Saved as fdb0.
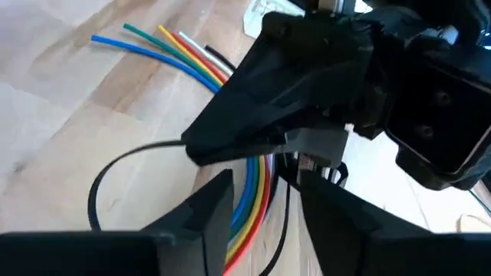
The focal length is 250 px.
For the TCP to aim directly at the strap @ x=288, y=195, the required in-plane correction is 2.4 centimetres right and 6.1 centimetres down.
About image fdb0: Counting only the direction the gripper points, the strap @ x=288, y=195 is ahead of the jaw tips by 8.2 centimetres.
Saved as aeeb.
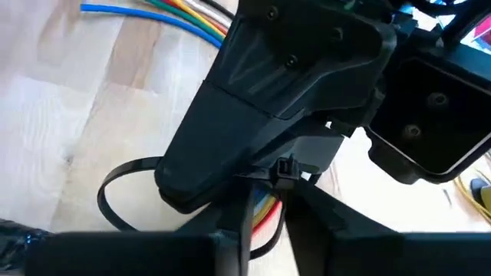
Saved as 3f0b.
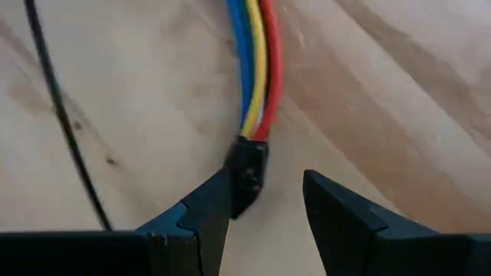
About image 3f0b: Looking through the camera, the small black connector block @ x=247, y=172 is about 11.2 centimetres away.
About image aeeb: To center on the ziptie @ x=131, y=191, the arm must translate left.
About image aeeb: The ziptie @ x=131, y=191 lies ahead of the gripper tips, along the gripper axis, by 3.5 centimetres.
